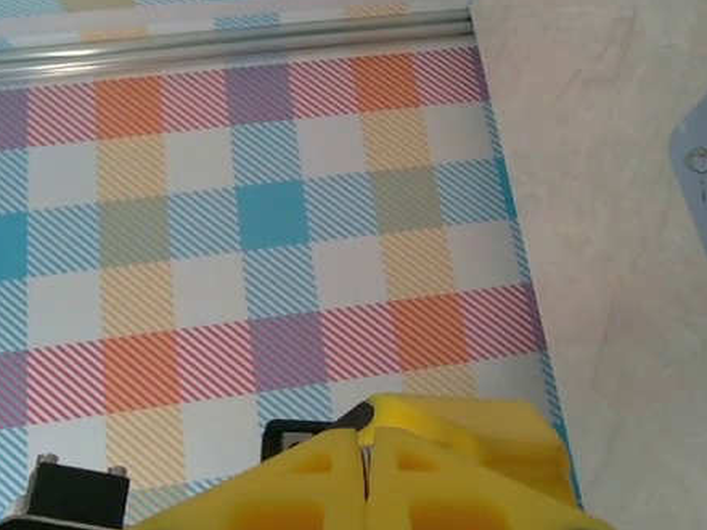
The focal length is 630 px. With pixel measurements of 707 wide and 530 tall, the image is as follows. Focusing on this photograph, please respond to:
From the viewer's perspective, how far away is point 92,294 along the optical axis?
2.555 ft

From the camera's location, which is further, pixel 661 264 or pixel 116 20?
pixel 116 20

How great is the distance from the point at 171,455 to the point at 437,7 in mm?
673

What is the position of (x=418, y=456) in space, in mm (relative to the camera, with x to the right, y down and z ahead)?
(8, 25, 83)

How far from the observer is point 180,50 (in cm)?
83.7

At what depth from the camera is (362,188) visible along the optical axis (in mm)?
827

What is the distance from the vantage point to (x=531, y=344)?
0.791 m

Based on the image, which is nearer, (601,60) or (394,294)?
(601,60)

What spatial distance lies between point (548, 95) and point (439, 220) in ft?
0.797

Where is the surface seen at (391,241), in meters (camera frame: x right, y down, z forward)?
(0.049, -0.031, 0.812)

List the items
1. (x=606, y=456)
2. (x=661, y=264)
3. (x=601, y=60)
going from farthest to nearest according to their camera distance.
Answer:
(x=606, y=456) → (x=601, y=60) → (x=661, y=264)

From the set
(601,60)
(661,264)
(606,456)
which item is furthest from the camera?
(606,456)

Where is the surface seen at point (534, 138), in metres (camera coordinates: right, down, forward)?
(0.195, -0.137, 0.673)

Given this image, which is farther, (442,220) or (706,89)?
(442,220)

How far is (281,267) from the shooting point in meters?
0.796

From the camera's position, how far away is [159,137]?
83.0 cm

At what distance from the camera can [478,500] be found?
72mm

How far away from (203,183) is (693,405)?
1.984ft

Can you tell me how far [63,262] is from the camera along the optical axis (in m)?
0.786

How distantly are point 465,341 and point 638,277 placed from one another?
1.001 feet

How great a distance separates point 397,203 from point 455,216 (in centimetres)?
7.8

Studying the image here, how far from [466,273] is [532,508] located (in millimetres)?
750

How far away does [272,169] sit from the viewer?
32.54 inches
